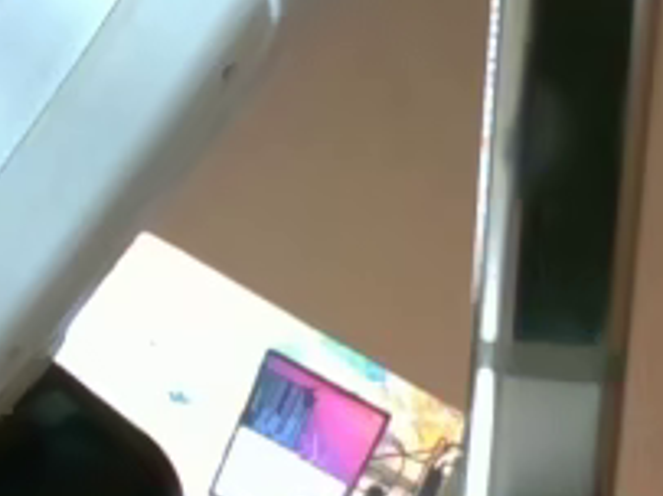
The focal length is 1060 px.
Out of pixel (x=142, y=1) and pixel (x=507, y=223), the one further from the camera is pixel (x=142, y=1).
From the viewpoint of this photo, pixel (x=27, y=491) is 12 inches away.
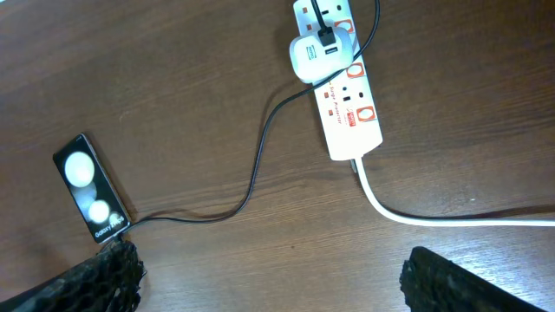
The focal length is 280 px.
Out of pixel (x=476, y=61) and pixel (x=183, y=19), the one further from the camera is pixel (x=183, y=19).
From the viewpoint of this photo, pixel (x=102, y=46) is 17 inches away.
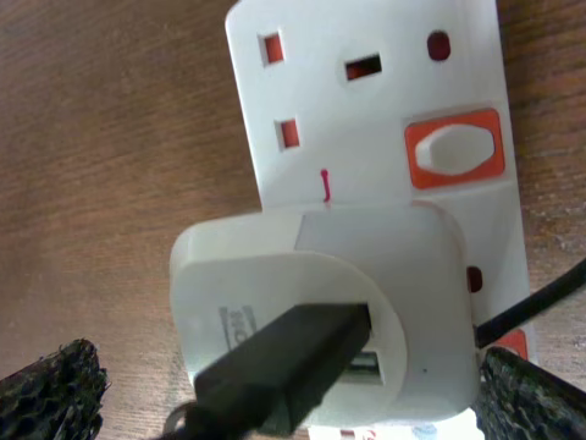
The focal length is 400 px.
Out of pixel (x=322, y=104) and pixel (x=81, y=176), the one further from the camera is pixel (x=81, y=176).
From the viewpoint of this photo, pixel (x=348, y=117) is 4 inches away.
